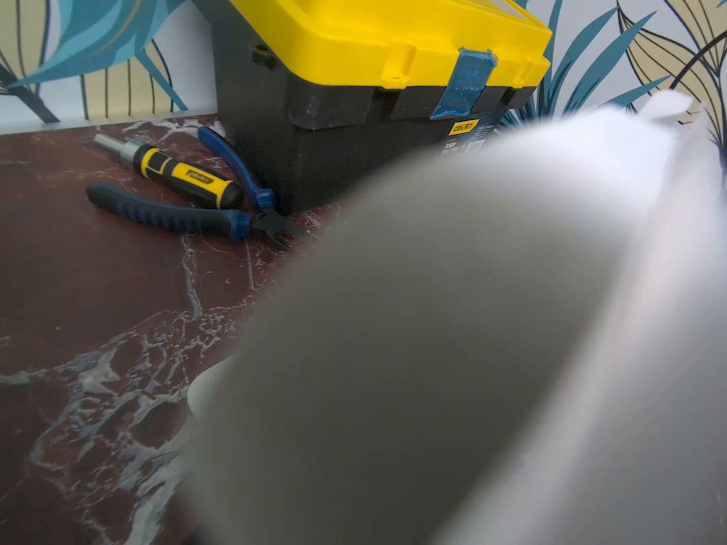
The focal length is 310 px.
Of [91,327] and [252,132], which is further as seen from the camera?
[252,132]

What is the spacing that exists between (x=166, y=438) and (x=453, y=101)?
0.332 metres

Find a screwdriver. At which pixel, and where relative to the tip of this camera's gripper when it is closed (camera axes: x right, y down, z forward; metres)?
[181,175], offset (-0.153, -0.124, 0.163)

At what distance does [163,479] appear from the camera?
174 mm

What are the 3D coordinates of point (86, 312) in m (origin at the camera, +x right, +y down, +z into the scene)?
(-0.175, 0.024, 0.207)

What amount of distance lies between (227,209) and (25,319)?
13.1cm

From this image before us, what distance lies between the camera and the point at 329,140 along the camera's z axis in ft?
0.790

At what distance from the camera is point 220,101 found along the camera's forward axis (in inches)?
12.31

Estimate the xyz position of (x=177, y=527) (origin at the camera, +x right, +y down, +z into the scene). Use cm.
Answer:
(-9.5, 12.3, 16.5)

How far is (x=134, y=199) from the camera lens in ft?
0.790

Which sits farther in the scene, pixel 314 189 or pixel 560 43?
pixel 560 43

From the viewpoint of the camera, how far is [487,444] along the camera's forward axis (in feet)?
0.200

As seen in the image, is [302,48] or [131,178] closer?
[302,48]

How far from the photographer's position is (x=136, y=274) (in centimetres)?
23.0

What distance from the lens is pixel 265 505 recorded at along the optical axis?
7.9 centimetres

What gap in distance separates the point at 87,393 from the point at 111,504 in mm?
58

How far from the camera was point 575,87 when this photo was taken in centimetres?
43.1

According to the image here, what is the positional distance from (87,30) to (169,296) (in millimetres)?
233
